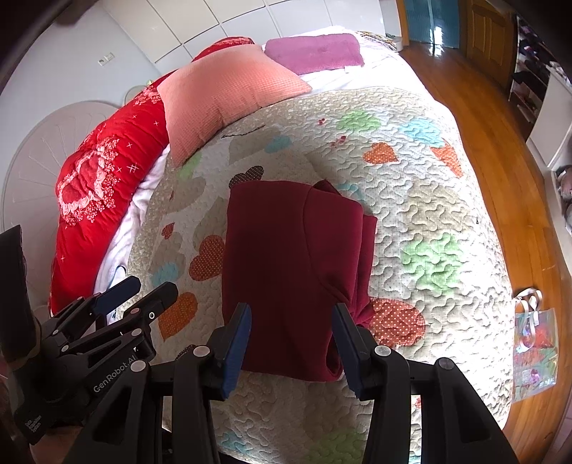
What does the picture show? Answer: A black robotic gripper is over a bed with a heart-patterned quilt, where a dark red garment lies near some red and pink pillows.
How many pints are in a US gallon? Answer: Eight pints
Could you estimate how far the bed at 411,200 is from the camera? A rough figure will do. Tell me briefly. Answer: The bed at 411,200 sits about 29 centimeters away.
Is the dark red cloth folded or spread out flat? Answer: It is loosely folded.
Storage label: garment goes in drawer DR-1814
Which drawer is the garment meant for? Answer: The garment goes in drawer DR-1814.
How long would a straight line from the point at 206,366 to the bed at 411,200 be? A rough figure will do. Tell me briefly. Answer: 33 centimeters
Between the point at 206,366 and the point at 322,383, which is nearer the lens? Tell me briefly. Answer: The point at 206,366, by the look of it.
